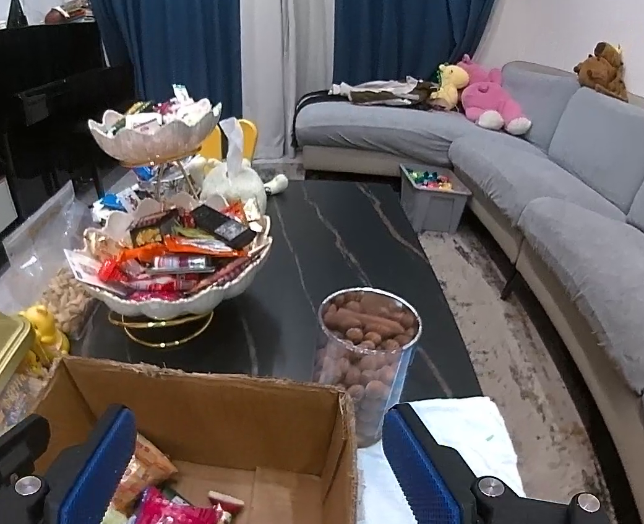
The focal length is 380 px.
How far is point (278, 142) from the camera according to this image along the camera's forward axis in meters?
2.459

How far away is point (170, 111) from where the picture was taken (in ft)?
1.708

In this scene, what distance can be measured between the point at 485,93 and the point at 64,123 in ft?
7.509

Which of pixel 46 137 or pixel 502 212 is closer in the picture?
pixel 502 212

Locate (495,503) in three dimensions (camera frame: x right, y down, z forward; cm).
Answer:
(4.7, 5.8, 7.5)

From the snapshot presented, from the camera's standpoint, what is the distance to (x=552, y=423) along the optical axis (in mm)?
848

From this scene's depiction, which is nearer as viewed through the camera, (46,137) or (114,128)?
(114,128)

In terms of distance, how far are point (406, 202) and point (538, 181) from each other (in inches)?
26.04

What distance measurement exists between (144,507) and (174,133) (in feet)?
1.405

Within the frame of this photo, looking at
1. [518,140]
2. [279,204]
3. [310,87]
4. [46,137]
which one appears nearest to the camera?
[279,204]

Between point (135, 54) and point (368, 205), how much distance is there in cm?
215.3

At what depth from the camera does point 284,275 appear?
2.086 feet

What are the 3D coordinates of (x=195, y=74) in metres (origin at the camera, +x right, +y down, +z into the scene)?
(-0.770, -1.243, 2.176)

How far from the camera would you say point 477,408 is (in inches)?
16.57

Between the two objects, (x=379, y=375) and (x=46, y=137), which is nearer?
(x=379, y=375)

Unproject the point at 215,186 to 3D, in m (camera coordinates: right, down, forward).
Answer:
(-0.199, -0.146, 0.698)

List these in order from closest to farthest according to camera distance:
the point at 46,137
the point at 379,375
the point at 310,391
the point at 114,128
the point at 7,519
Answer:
the point at 7,519 → the point at 310,391 → the point at 379,375 → the point at 114,128 → the point at 46,137

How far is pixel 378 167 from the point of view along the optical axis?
1.818 meters

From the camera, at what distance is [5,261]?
4.230 ft

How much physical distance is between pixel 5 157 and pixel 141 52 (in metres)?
1.278

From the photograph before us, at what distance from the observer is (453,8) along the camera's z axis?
205.5 centimetres

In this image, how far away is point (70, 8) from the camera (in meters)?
1.670

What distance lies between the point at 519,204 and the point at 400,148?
2.453 feet
